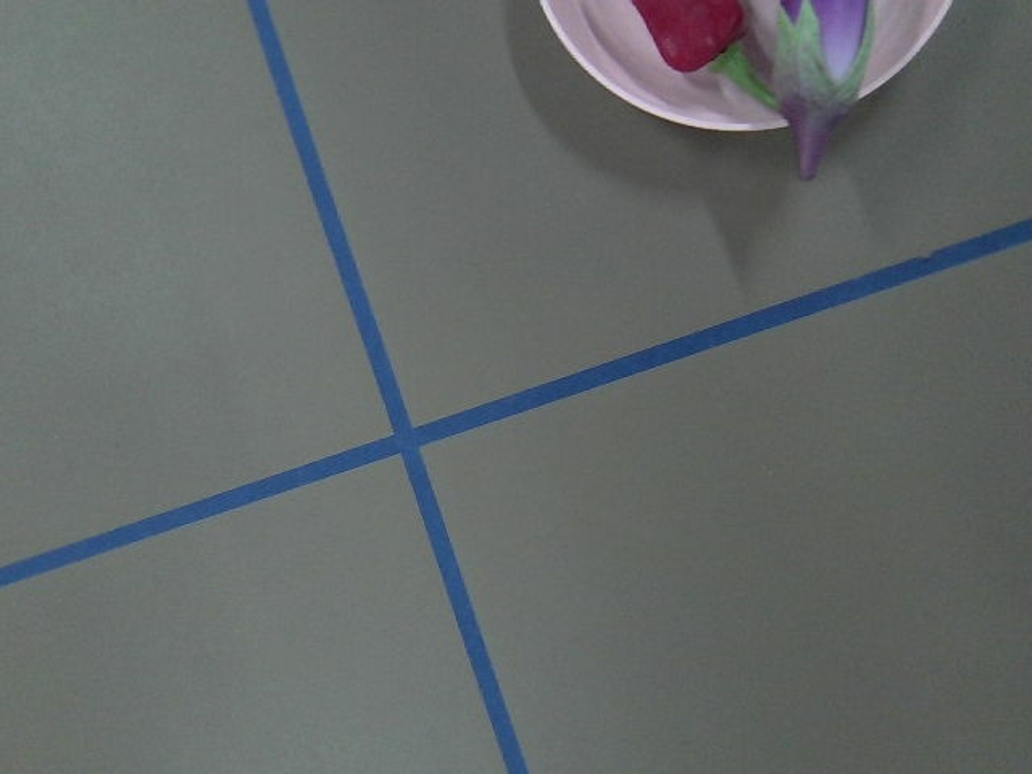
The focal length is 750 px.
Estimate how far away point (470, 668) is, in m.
0.378
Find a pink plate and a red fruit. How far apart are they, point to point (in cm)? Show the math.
Pink plate: at (603, 33), depth ≈ 36.2 cm
Red fruit: at (694, 31), depth ≈ 33.2 cm
Difference across the image ≈ 3.9 cm
Depth difference = 36.2 − 33.2 = 3.0 cm
Straight-line distance = √(difference across the image² + depth difference²) = √(3.9² + 3.0²) = 4.9 cm
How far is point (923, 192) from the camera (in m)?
0.355
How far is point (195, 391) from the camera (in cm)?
39.3
